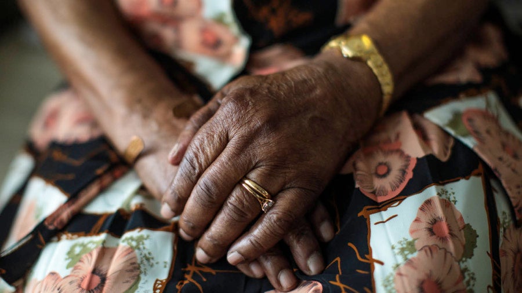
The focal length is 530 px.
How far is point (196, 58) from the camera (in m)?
0.460
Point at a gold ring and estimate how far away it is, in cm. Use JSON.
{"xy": [258, 194], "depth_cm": 34.8}
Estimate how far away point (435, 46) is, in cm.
42.4
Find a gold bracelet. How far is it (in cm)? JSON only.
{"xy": [368, 57], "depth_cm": 39.6}
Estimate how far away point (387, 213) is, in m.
0.343
